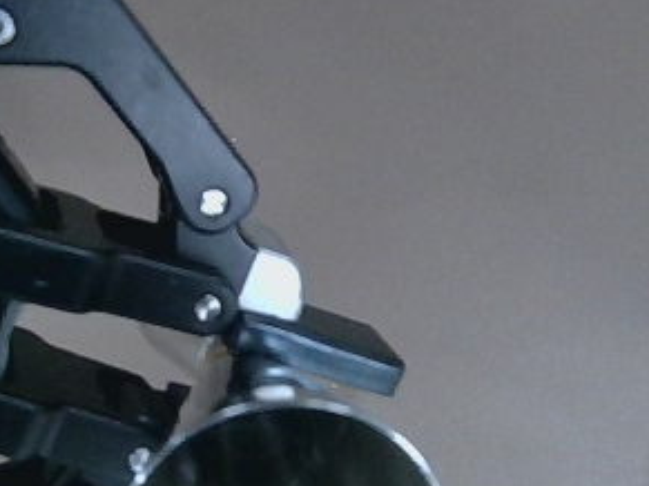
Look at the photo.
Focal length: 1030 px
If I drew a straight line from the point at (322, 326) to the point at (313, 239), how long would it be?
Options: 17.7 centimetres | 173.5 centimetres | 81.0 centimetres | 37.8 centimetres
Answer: 17.7 centimetres
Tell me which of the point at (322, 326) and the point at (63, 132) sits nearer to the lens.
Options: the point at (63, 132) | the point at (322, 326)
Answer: the point at (322, 326)
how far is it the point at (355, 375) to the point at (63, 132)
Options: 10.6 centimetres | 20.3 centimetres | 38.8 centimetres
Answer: 20.3 centimetres
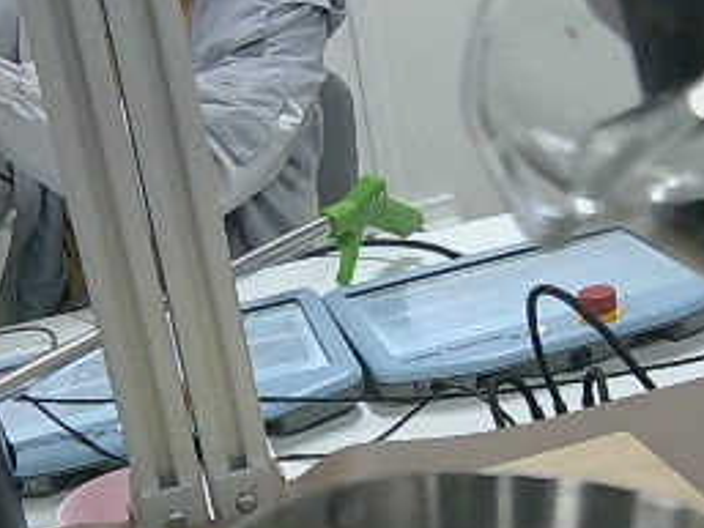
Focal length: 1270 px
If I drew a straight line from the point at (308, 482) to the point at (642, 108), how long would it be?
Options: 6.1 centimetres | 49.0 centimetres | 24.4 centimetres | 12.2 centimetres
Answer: 49.0 centimetres
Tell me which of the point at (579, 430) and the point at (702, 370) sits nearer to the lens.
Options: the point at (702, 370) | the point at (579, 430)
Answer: the point at (579, 430)
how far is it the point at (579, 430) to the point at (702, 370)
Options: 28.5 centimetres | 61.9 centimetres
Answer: 28.5 centimetres
